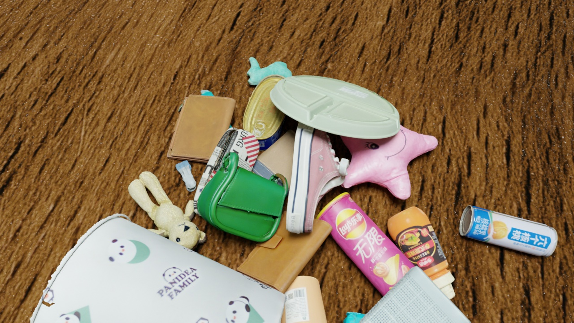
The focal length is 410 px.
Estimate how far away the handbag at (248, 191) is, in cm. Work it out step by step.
Edges: (204, 187), (279, 223)
True size ≈ 13.1 cm
Size in pixels = √((279 - 204)² + (223 - 187)²) = 83 px
Distance = focal length × true size / size in pixels = 410 × 13.1 / 83 = 64.7 cm
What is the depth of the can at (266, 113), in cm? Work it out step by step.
Edges: (279, 76), (260, 150)
True size ≈ 14.5 cm
Size in pixels = √((279 - 260)² + (150 - 76)²) = 76 px
Distance = focal length × true size / size in pixels = 410 × 14.5 / 76 = 78.2 cm
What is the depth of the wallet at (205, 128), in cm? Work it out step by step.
Edges: (212, 96), (192, 161)
True size ≈ 12.6 cm
Size in pixels = √((212 - 192)² + (161 - 96)²) = 68 px
Distance = focal length × true size / size in pixels = 410 × 12.6 / 68 = 76.0 cm
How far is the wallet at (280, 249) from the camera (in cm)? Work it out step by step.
Edges: (315, 219), (264, 284)
True size ≈ 12.8 cm
Size in pixels = √((315 - 264)² + (284 - 219)²) = 83 px
Distance = focal length × true size / size in pixels = 410 × 12.8 / 83 = 63.2 cm
